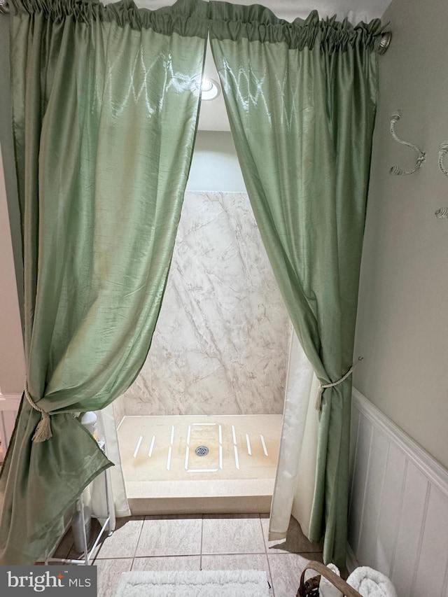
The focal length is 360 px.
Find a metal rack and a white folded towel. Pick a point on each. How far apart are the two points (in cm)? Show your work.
Metal rack: pixel (101, 530), depth ~ 166.2 cm
White folded towel: pixel (371, 583), depth ~ 120.1 cm
Difference across the image ~ 106.5 cm
Depth difference = 166.2 - 120.1 = 46.1 cm
Straight-line distance = sqrt(difference across the image**2 + depth difference**2) = sqrt(106.5**2 + 46.1**2) = 116.0 cm
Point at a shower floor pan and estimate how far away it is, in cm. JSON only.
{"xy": [194, 472], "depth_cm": 209.4}
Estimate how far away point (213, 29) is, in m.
1.405
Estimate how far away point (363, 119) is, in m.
1.455
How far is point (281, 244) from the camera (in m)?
1.472
